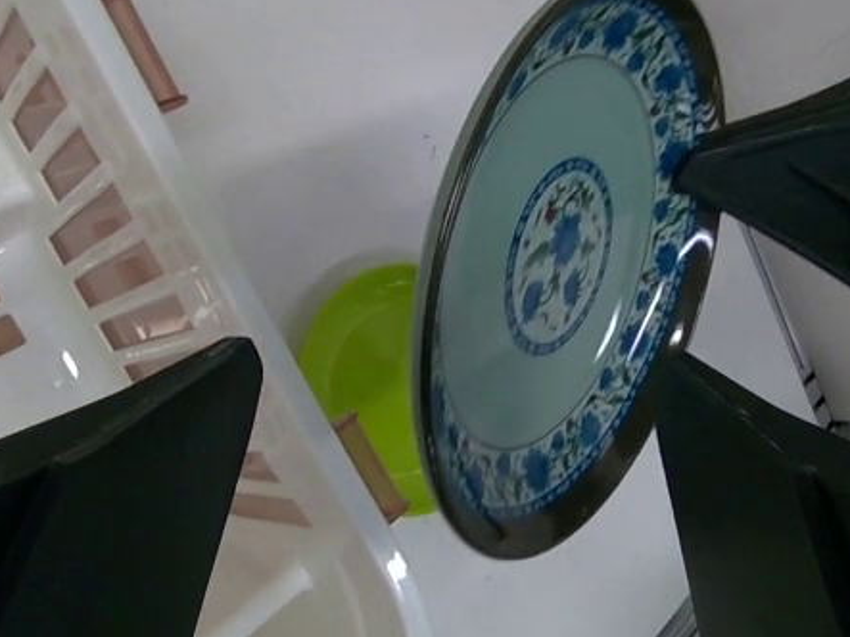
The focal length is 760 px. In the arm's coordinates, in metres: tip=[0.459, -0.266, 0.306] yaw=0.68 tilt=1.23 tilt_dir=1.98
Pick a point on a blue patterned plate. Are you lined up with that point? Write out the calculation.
Blue patterned plate: at (565, 259)
Going straight down, the gripper lands at: (444, 360)
Gap right in the image ~ 0.050 m
Gap up in the image ~ 0.034 m
Image right, in the arm's axes = (cos(yaw), sin(yaw)) = (cos(0.68), sin(0.68)) = (0.778, 0.629)
Image up, in the arm's axes = (-sin(yaw), cos(yaw)) = (-0.629, 0.778)
Move = gap right * image right + gap up * image up = 0.050 * (0.778, 0.629) + 0.034 * (-0.629, 0.778) = (0.018, 0.058) m
Goal = tip + move = (0.459, -0.266) + (0.018, 0.058) = (0.477, -0.208) m
Distance to move = sqrt(0.018**2 + 0.058**2) = 0.061 m
Lined up (within 0.02 m)? 0.061 >= 0.02, so no
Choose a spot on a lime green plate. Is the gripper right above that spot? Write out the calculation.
Lime green plate: at (355, 355)
Going straight down, the gripper lands at: (444, 360)
Gap right in the image ~ 0.123 m, ignoring height (the point only appears left of the landing spot because of the viewpoint)
Gap up in the image ~ 0.044 m
Image right, in the arm's axes = (cos(yaw), sin(yaw)) = (cos(0.68), sin(0.68)) = (0.778, 0.629)
Image up, in the arm's axes = (-sin(yaw), cos(yaw)) = (-0.629, 0.778)
Move = gap right * image right + gap up * image up = 0.123 * (0.778, 0.629) + 0.044 * (-0.629, 0.778) = (0.068, 0.112) m
Goal = tip + move = (0.459, -0.266) + (0.068, 0.112) = (0.527, -0.154) m
Distance to move = sqrt(0.068**2 + 0.112**2) = 0.131 m
Lined up (within 0.02 m)? 0.131 >= 0.02, so no
